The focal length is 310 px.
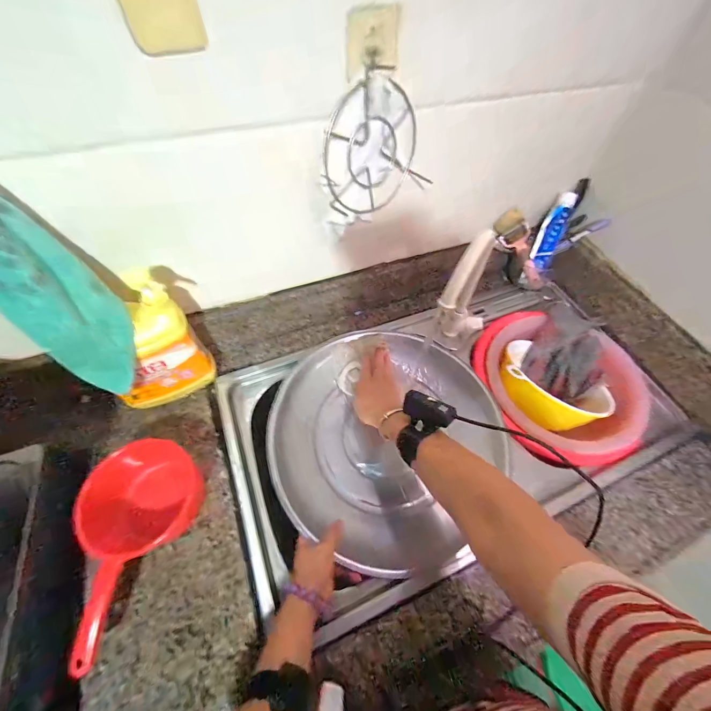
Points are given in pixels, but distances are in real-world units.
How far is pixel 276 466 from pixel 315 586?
16.7cm

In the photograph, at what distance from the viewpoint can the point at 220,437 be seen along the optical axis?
0.52 meters

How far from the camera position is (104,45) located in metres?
0.32

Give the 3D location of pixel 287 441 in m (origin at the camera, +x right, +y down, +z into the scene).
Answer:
(-0.112, 0.143, 0.508)

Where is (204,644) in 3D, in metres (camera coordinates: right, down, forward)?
(-0.190, 0.365, 0.386)

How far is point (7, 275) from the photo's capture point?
0.31 metres

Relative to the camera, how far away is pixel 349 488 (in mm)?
510

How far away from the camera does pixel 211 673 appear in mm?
372

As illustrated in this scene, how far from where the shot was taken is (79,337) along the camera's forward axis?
37.0 centimetres

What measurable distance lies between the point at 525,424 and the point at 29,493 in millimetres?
773

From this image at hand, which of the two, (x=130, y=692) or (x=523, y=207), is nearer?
(x=130, y=692)

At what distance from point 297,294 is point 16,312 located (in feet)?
1.18

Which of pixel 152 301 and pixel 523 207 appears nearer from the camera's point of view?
pixel 152 301

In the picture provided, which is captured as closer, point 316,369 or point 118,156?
point 118,156

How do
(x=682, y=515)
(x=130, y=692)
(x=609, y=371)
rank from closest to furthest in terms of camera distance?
(x=130, y=692)
(x=682, y=515)
(x=609, y=371)

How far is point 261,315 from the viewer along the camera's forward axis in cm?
57.4

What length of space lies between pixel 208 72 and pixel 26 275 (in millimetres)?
314

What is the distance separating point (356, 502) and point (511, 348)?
46.2cm

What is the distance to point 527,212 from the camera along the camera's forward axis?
67.4 centimetres

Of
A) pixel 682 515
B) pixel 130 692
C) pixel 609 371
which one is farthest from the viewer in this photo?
pixel 609 371

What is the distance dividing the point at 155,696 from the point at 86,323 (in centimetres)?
44.7

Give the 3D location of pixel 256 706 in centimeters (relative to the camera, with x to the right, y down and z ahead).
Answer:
(-9.4, 33.5, 29.2)

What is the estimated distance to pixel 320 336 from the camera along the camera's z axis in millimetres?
658
